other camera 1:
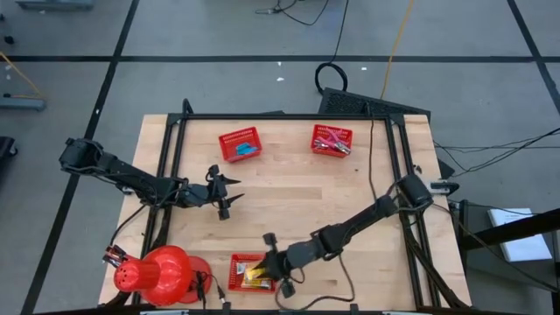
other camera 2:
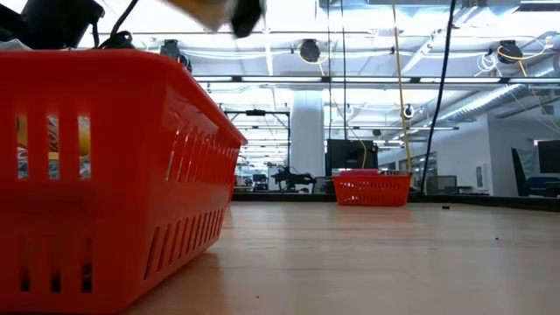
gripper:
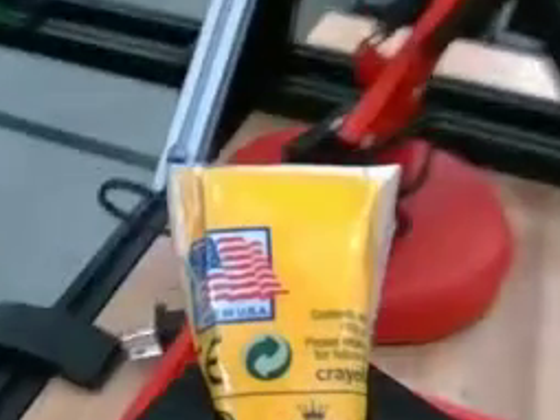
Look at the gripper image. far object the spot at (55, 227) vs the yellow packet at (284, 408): the spot at (55, 227)
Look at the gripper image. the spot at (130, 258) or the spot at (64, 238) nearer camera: the spot at (130, 258)
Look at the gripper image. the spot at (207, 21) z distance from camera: 391 mm
